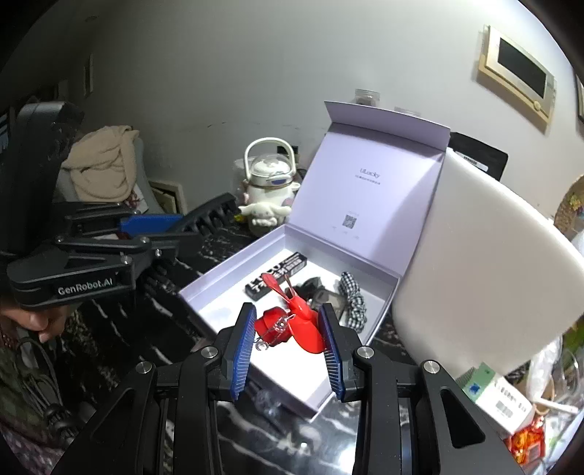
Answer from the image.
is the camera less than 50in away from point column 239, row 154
yep
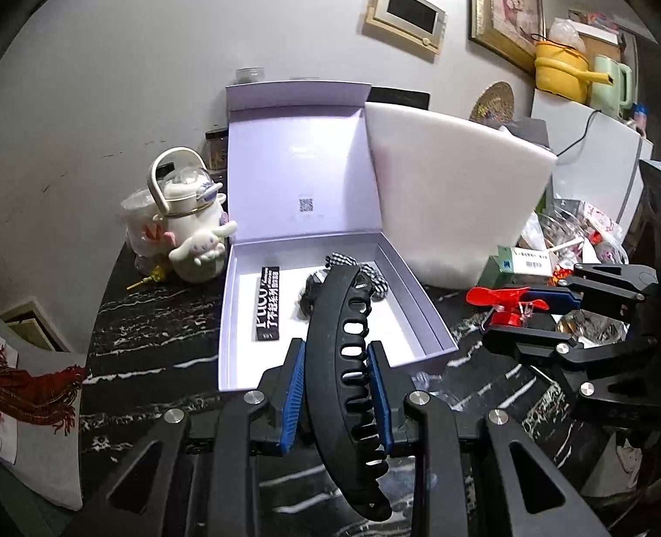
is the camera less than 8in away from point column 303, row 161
nope
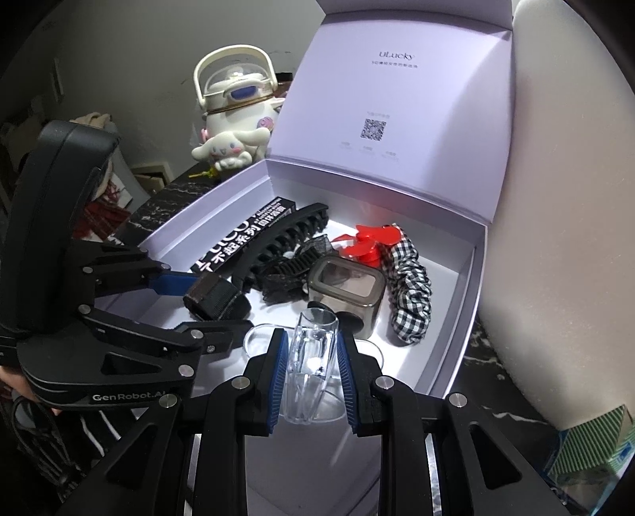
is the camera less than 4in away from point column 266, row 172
nope
